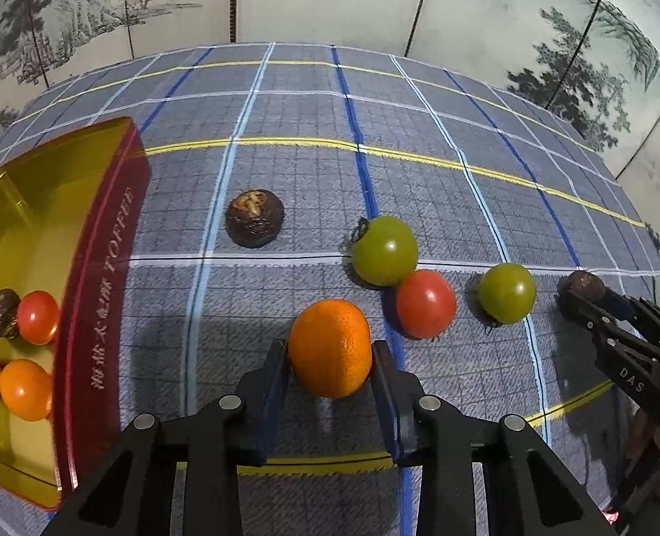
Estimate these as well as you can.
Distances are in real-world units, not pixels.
Between pixel [563, 156] and pixel [113, 209], the distance is 57 centimeters.
In this image, the depth of pixel [113, 209] is roughly 13 centimeters.
Pixel [292, 141] has a depth from the camera of 22 centimeters.
The scene depth at pixel [328, 254] is 17 centimeters.
Judging by eye, pixel [247, 357] is 13 centimeters from the camera.
Along the camera's viewing axis, pixel [190, 373] is 12 centimeters out.
The scene depth at pixel [493, 406] is 13 centimeters.
Looking through the camera, pixel [563, 156] is about 34 centimeters away.
